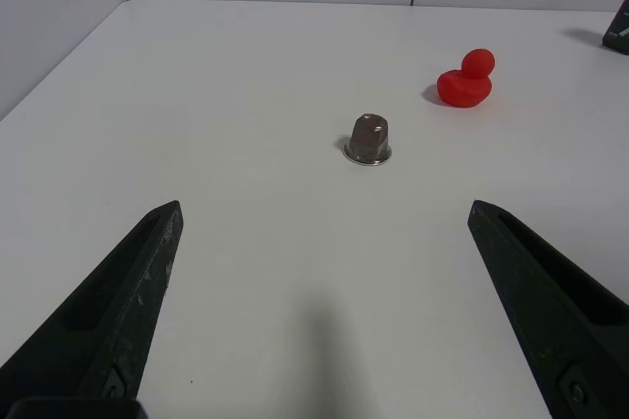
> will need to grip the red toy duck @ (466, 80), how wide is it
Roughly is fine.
I'd put it at 4 cm.
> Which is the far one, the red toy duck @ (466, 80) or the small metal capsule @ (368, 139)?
The red toy duck is the more distant one.
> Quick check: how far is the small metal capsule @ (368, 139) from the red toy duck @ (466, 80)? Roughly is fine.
Roughly 15 cm in a straight line.
